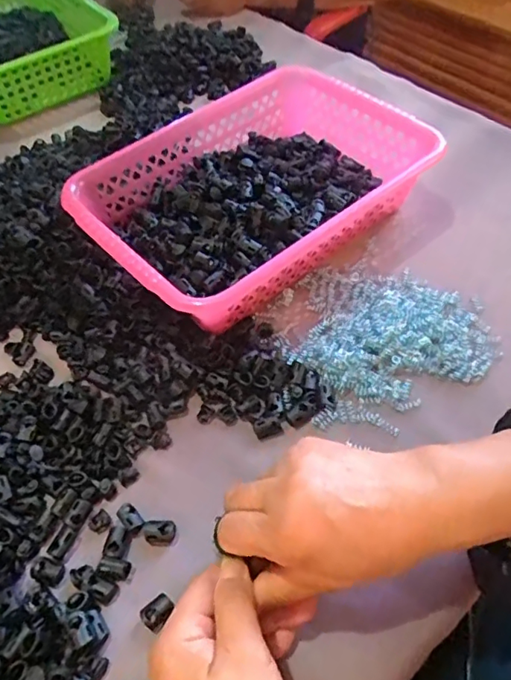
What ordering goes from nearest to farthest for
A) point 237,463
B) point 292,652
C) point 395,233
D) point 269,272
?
point 292,652 → point 237,463 → point 269,272 → point 395,233

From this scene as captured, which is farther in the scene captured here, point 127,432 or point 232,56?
point 232,56

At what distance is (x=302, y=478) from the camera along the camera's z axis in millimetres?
278

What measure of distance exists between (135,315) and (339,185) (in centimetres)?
23.7

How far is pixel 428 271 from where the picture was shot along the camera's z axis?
48.8cm

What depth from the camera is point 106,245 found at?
0.427 m

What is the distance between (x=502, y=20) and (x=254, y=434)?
56.09 inches

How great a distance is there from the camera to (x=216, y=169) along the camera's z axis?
0.524 meters

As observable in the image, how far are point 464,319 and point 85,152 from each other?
1.442 feet

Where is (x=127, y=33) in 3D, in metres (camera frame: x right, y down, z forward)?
(-0.200, -0.478, 0.815)

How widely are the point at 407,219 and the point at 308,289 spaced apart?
14.2cm

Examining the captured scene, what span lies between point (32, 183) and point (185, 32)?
0.385 meters

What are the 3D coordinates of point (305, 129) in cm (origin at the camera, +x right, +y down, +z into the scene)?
(5.7, -24.1, 59.8)

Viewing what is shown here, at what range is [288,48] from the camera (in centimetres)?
81.5

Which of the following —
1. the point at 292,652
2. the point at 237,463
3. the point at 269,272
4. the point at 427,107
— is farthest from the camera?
the point at 427,107

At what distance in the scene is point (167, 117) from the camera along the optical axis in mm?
653

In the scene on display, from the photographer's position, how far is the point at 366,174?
547 millimetres

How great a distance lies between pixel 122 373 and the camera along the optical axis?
0.428 metres

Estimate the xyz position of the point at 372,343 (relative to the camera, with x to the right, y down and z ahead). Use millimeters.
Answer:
(94, 3, 421)

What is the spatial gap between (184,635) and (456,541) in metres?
0.146

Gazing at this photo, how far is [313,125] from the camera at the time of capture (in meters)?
0.588

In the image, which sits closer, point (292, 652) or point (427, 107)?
point (292, 652)

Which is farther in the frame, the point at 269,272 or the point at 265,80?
the point at 265,80
